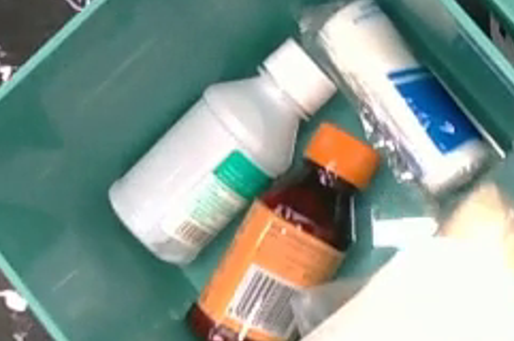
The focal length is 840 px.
Prompt: If the orange-capped bottle @ x=293, y=241 were slid to the white bottle @ x=231, y=145, which way would it move in the image, down or up?
Response: up

Prompt: Is the white bottle @ x=231, y=145 wider than a width of 1 inch? True or false?
Response: True

